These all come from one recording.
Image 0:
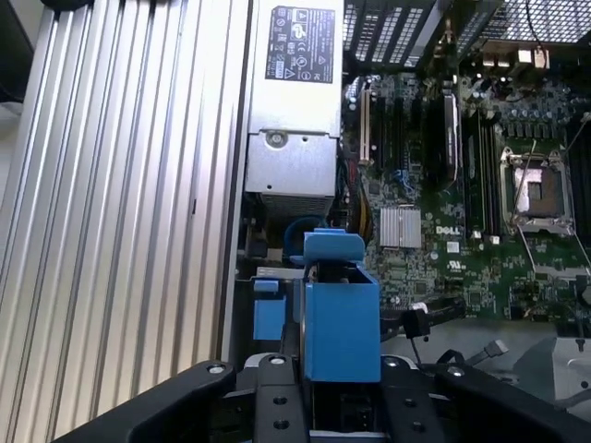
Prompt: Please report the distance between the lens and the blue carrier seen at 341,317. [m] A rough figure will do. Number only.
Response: 0.11

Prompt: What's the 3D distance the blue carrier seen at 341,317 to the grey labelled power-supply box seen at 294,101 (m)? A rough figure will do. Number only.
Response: 0.20

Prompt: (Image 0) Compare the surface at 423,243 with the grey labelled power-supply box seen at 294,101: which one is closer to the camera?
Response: grey labelled power-supply box seen at 294,101

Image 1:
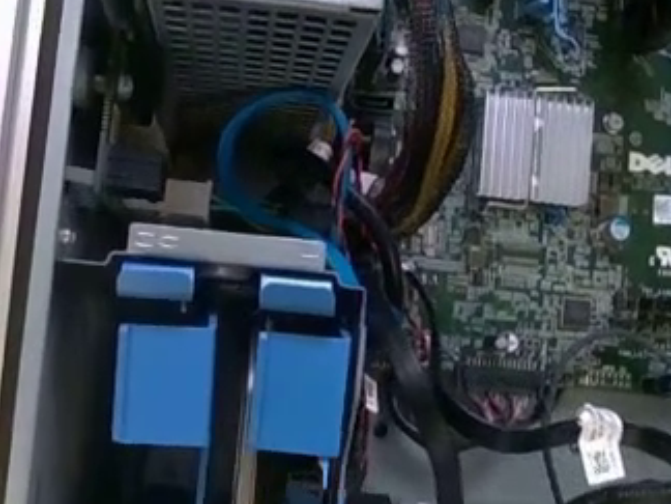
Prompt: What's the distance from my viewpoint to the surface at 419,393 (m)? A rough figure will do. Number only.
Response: 0.22

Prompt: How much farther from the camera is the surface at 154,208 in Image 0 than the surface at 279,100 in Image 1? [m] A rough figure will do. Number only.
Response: 0.18

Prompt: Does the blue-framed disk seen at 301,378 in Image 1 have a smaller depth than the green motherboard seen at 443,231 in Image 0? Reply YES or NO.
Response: YES

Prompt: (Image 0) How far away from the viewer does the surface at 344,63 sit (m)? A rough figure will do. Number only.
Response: 0.41

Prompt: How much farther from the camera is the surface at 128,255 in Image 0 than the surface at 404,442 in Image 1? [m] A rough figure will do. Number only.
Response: 0.08

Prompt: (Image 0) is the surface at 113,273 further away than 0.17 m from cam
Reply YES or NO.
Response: YES

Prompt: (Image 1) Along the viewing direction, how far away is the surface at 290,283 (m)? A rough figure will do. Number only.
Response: 0.18

